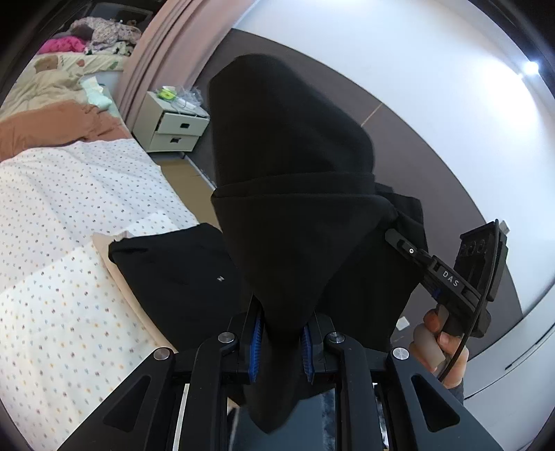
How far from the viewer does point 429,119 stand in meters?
0.823

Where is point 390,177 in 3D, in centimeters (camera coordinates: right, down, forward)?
(64.1, -35.2, 104.0)

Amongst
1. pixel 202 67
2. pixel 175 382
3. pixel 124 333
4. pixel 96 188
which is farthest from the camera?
pixel 202 67

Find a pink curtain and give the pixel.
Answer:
(156, 52)

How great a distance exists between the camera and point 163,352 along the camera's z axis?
0.214ft

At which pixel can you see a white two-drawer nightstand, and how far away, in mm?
(173,128), 1230 mm

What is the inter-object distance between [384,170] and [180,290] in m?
1.151

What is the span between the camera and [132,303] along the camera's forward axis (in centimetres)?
31.9

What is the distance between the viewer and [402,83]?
0.817 m

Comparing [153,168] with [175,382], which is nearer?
[175,382]

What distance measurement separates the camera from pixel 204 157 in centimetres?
160.4

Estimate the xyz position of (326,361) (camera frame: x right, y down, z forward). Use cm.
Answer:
(1.8, 4.5, 6.8)

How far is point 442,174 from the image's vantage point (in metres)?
0.886

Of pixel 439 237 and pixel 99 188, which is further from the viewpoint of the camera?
pixel 439 237

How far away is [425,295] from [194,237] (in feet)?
4.291

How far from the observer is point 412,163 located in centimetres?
95.6

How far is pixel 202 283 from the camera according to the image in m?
0.393

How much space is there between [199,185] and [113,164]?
3.354ft

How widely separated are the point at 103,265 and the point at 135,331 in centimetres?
15.6

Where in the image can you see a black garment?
(295,194)

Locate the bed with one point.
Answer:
(69, 215)
